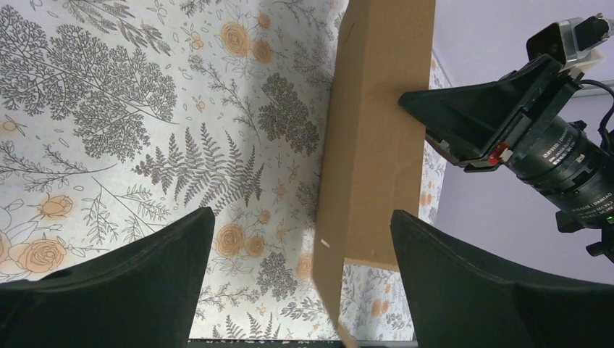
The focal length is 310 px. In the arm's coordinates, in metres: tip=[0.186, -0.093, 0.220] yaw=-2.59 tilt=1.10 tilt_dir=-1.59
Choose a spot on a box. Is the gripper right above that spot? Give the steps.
Box: pixel (373, 146)
Going straight down, the gripper lands at: (142, 192)
Gap right in the image ≈ 0.136 m
Gap up in the image ≈ 0.042 m
Image right, in the arm's axes = (cos(yaw), sin(yaw)) = (cos(-2.59), sin(-2.59)) = (-0.852, -0.524)
Image up, in the arm's axes = (-sin(yaw), cos(yaw)) = (0.524, -0.852)
Move = gap right × image right + gap up × image up = 0.136 × (-0.852, -0.524) + 0.042 × (0.524, -0.852) = (-0.094, -0.107) m
Target = tip + move = (0.186, -0.093) + (-0.094, -0.107) = (0.092, -0.200) m
Distance to move = √((-0.094)² + (-0.107)²) = 0.142 m
Lined up (within 0.02 m)? 0.142 ≥ 0.02, so no
